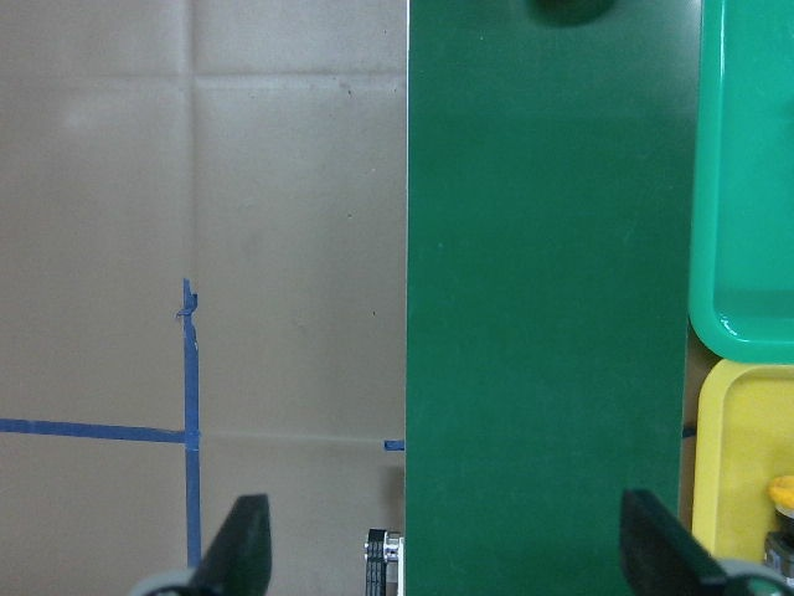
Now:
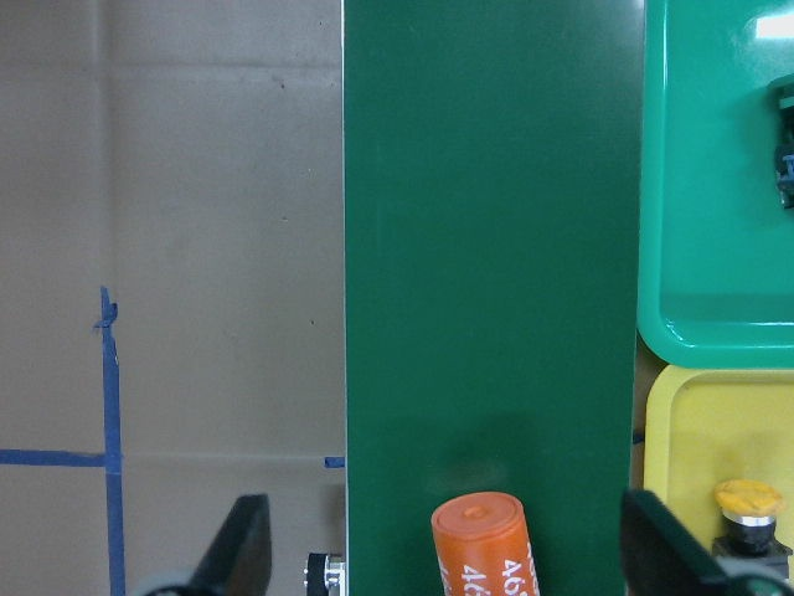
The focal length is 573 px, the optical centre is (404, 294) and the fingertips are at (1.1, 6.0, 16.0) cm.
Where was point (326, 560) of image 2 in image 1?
[385, 536]
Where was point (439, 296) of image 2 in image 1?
[494, 294]
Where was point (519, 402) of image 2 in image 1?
[570, 398]
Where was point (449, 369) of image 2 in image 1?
[503, 363]
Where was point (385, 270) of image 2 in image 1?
[443, 266]
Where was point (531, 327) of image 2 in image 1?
[583, 325]
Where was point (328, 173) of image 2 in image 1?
[390, 172]
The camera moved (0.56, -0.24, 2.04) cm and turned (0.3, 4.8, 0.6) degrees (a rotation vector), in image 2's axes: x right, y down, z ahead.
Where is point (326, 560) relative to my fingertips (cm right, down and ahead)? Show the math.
Match in image 1: (385, 536)
Lens distortion: small
Without the rotation = (385, 536) rotated by (-0.3, -4.8, -0.6) degrees = (339, 541)
Parallax in y = 541 - 560 = -19 px
Pixels from centre = 541 - 294 = 247 px
Depth = (focal length × move down - pixels from centre × move ahead) / parallax = (573 × (-0.24) - 247 × 2.04) / (-19) = (-137.52 - 503.88) / (-19) = -641.4 / (-19) = 33.8 cm
Right of the camera = (x - centre x) × depth / focal length = (326 - 404) × 33.8 / 573 = -4.6 cm
Down from the camera = (y - centre y) × depth / focal length = (560 - 294) × 33.8 / 573 = 15.7 cm
From the fingertips = (right, down, depth) - fingertips = (-4.6, 15.7, 33.8) - (1.1, 6.0, 16.0) = (-5.7, 9.7, 17.8) cm
Between the fingers? no
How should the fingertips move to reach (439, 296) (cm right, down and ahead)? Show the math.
Match in image 1: (494, 294)
Lens distortion: small
Without the rotation = (494, 294) rotated by (-0.3, -4.8, -0.6) degrees = (445, 296)
Parallax in x = 445 - 439 = 6 px, too small to triangulate
Estimated depth ≈ 28.9 cm
Right of the camera = (x - centre x) × depth / focal length = (439 - 404) × 28.9 / 573 = 1.8 cm
Down from the camera = (y - centre y) × depth / focal length = (296 - 294) × 28.9 / 573 = 0.1 cm
From the fingertips = (right, down, depth) - fingertips = (1.8, 0.1, 28.9) - (1.1, 6.0, 16.0) = (0.7, -5.9, 12.9) cm
Between the fingers? no
